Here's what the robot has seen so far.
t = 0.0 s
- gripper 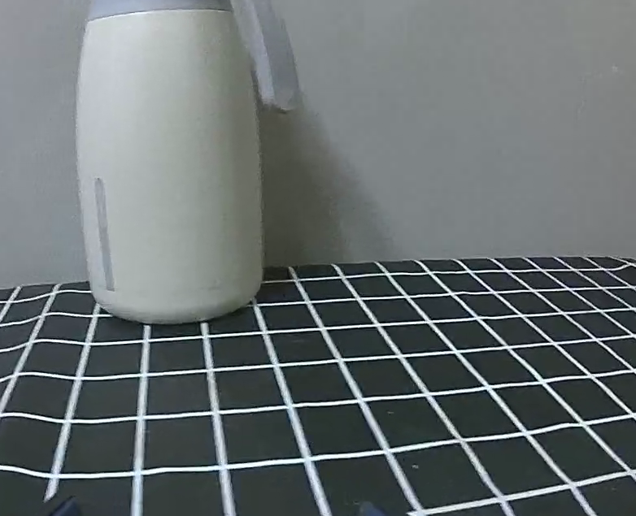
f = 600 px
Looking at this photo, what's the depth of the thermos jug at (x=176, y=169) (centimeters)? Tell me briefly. It's about 37.8 cm away.
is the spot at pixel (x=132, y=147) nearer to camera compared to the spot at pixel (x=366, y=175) yes
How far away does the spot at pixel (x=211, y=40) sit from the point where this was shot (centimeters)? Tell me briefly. About 37.1 cm.
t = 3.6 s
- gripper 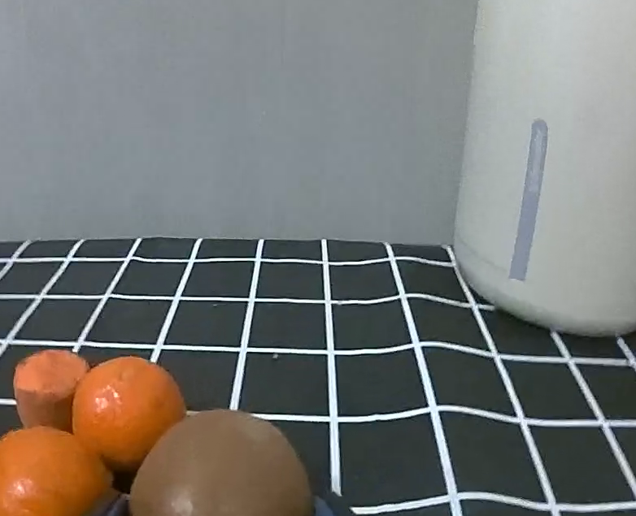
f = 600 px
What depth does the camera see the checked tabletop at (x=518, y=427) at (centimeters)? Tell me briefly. Around 22.5 cm.
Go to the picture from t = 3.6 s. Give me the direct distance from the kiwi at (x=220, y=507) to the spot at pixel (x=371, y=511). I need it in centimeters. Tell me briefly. It's about 6.9 cm.
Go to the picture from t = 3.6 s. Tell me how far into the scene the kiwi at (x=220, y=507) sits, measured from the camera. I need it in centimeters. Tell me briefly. Approximately 13.3 cm.
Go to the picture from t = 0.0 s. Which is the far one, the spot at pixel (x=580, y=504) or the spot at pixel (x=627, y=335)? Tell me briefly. It would be the spot at pixel (x=627, y=335).
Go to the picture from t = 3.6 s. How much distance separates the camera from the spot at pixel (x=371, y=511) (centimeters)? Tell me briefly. Approximately 18.4 cm.
